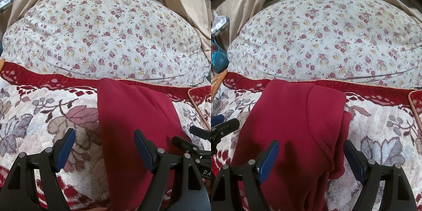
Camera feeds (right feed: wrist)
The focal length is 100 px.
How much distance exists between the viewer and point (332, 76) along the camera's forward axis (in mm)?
414

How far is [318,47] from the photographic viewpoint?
391 mm

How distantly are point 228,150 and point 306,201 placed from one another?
241mm

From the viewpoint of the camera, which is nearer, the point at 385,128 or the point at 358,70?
the point at 385,128

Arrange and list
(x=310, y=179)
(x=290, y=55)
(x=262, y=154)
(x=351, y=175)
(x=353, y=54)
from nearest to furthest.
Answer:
(x=262, y=154) < (x=310, y=179) < (x=351, y=175) < (x=353, y=54) < (x=290, y=55)

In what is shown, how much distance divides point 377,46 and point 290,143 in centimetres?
50.7

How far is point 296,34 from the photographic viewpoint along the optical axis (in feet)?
1.27

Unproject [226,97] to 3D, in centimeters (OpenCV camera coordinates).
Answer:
(-49.8, -6.0, 38.7)

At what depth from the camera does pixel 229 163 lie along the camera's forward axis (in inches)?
5.69

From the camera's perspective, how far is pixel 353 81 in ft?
1.30

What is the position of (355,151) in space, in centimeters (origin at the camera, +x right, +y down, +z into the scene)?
(3.6, 4.1, 7.9)

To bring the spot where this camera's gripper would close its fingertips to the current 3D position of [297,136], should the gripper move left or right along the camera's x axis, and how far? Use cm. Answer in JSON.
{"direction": "left", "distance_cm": 2.0}

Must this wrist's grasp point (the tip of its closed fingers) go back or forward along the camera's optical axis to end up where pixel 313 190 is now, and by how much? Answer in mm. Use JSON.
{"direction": "back", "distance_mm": 34}

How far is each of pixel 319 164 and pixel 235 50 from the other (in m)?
0.91

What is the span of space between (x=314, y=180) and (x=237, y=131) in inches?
9.95

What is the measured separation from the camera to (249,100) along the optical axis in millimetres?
334

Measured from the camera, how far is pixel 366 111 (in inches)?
9.94

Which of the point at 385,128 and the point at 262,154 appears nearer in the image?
the point at 262,154

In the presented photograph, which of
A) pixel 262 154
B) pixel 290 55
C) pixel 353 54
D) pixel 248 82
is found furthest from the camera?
pixel 248 82

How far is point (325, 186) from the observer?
0.332 feet

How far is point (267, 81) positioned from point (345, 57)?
393mm

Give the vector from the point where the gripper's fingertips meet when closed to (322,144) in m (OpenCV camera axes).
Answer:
(0.015, 0.003, 0.002)

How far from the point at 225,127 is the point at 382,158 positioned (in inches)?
10.73

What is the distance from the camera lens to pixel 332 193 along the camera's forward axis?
0.366 ft

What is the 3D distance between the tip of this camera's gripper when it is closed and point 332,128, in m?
0.04

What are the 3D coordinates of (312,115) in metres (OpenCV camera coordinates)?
(-0.007, 0.016, 0.161)

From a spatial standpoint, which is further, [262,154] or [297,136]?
[297,136]
